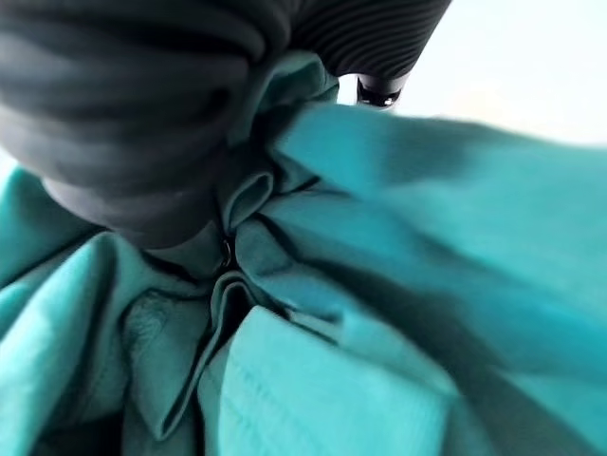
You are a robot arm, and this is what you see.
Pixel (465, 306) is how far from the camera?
about 9.0 centimetres
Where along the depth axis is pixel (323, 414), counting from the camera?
about 7.6 centimetres
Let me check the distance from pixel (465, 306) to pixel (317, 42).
about 8.7 centimetres
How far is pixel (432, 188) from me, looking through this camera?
about 9.1 centimetres
